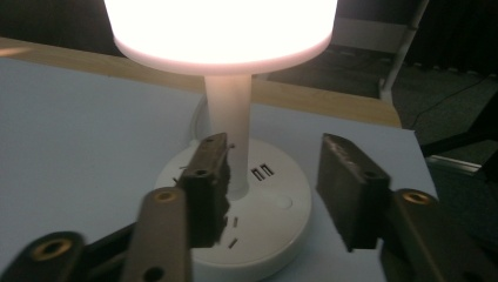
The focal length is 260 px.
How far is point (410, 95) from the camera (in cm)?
157.3
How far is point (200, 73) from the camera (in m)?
0.089
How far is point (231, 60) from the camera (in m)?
0.086
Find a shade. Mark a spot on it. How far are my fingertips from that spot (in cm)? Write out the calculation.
Where the fingertips would meet: at (268, 155), depth ~ 11.2 cm
Shade: at (209, 38), depth ~ 8.3 cm
Ahead = object depth - fingertip depth = 8.3 - 11.2 = -2.9 cm
Right of the fingertips ~ -2.1 cm
Down from the fingertips ~ -4.0 cm
Total distance = sqrt(ahead**2 + right**2 + down**2) = sqrt((-2.9)**2 + (-2.1)**2 + (-4.0)**2) = 5.4 cm
